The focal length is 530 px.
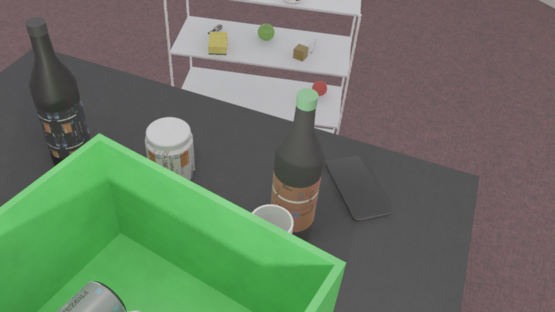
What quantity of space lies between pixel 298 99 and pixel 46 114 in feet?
1.493

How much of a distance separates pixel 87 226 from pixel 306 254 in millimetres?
371

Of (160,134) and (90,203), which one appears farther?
(160,134)

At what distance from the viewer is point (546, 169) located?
2.486 metres

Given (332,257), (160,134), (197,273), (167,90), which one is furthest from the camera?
(167,90)

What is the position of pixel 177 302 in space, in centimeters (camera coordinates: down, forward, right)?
(22.7, 82.9, -15.5)

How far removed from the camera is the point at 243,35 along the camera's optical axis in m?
2.175

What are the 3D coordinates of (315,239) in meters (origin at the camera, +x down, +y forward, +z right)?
(0.146, 0.938, 0.067)

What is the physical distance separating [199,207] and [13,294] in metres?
0.289

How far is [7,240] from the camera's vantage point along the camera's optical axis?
27.06 inches

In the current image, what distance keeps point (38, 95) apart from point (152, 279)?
35.6cm

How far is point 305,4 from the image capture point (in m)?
1.868

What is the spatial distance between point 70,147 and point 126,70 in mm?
1958

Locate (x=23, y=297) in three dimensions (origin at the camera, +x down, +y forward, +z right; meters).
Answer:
(0.202, 0.763, -0.362)

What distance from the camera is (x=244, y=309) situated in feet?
2.716

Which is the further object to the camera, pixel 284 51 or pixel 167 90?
pixel 284 51

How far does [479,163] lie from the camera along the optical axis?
248.6 centimetres

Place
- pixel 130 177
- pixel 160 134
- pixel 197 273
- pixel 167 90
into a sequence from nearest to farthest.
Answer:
pixel 130 177
pixel 197 273
pixel 160 134
pixel 167 90

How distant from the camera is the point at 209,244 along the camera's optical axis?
77.3cm

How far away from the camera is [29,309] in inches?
30.94

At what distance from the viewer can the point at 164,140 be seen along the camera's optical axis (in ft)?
3.070

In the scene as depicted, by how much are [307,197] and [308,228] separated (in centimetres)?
8.7
